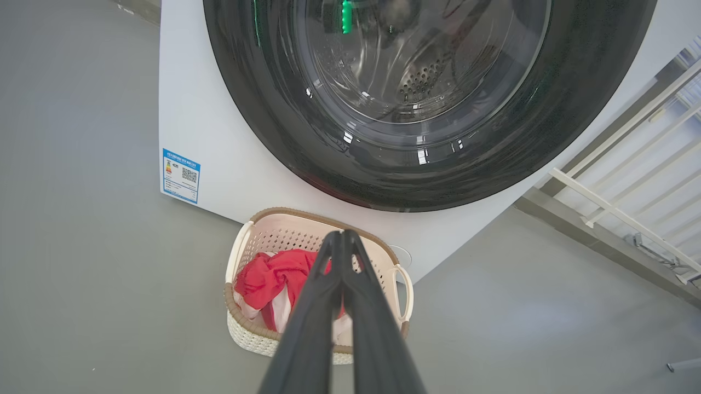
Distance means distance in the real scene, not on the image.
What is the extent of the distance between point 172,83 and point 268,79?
153 millimetres

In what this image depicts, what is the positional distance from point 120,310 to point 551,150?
24.26 inches

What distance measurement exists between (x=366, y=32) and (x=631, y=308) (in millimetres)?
1583

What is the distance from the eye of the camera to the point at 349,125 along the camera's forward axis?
0.387 meters

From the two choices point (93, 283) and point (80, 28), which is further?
point (80, 28)

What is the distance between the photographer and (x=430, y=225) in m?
0.484

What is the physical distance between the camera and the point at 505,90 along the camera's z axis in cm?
33.0

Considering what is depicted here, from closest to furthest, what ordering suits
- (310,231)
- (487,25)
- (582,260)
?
(487,25), (310,231), (582,260)

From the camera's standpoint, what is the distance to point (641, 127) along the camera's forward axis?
1039 mm

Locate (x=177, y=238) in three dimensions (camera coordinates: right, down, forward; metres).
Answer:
(-0.310, 0.083, 0.473)

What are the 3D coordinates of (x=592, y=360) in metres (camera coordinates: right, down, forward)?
(0.712, 0.493, 0.741)

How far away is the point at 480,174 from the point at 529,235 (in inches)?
41.78

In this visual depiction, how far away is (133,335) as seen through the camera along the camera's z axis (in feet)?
1.141

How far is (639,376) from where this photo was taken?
2.584 ft

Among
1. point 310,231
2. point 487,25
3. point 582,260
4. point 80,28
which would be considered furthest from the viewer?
point 582,260

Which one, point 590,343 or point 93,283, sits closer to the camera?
point 93,283

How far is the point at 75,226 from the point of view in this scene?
1.330 feet

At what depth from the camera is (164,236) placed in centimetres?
46.7

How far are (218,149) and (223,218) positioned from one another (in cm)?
18.0

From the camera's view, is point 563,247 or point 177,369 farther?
point 563,247

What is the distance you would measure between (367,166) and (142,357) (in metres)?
0.391

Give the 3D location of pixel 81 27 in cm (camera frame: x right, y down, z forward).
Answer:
(-73.5, -45.6, 67.8)

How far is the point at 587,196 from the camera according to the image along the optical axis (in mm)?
1251
